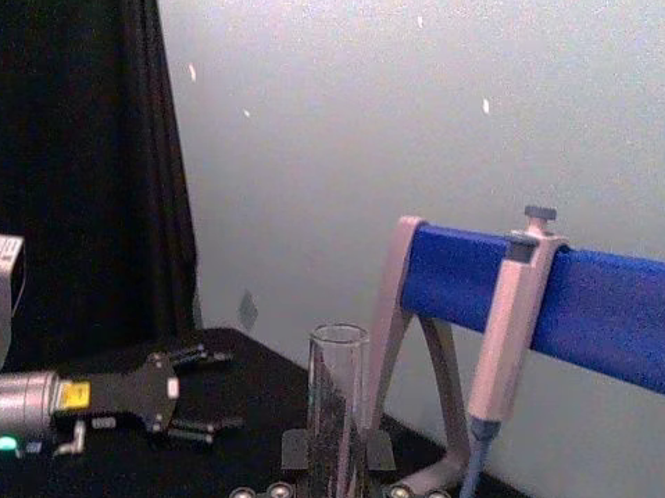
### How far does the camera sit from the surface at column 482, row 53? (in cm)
About 50.1 cm.

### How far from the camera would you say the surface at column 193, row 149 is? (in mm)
About 1006 mm.

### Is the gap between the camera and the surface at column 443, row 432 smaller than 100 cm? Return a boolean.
True

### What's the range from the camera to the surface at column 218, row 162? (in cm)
About 93.6 cm.

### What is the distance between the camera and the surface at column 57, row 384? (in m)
About 0.432 m.

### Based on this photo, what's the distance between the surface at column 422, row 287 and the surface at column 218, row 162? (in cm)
About 59.7 cm.

